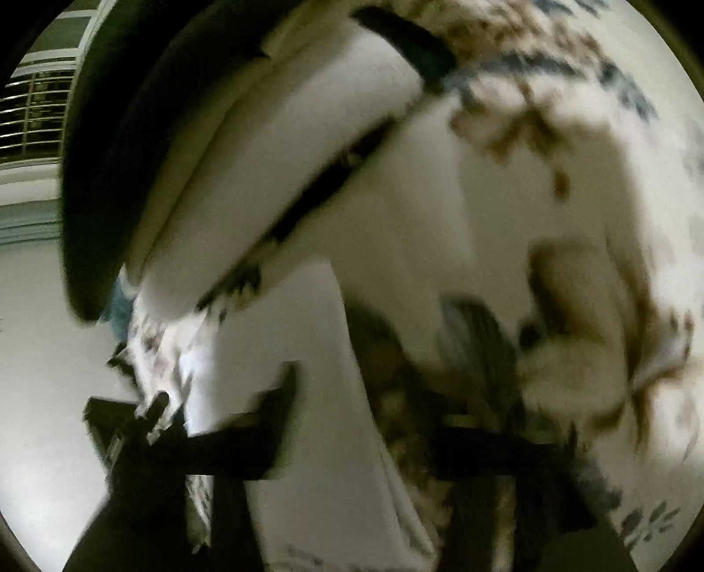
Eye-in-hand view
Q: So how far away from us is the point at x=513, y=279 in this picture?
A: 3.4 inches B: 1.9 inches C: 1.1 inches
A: A
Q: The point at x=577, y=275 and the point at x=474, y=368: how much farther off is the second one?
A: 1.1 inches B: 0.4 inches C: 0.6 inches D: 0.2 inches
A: A
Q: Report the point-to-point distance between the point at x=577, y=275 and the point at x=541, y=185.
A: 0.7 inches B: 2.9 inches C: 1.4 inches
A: C
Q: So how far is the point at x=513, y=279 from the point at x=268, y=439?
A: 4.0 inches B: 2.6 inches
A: A
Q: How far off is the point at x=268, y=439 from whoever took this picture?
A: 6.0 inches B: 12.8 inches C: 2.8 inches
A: C
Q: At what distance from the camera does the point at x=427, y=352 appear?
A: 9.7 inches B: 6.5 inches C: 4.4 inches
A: C
